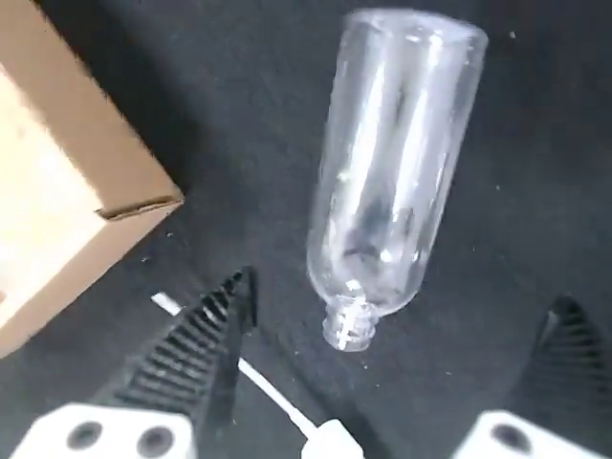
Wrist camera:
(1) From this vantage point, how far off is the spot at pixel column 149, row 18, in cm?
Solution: 18.6
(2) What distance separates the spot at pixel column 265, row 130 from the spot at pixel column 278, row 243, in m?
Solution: 0.049
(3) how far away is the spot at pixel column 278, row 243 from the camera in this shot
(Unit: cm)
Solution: 19.1
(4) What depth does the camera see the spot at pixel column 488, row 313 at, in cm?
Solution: 16.9
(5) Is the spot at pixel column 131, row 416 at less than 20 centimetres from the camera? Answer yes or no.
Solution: yes
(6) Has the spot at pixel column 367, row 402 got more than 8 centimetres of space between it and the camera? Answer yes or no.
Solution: yes
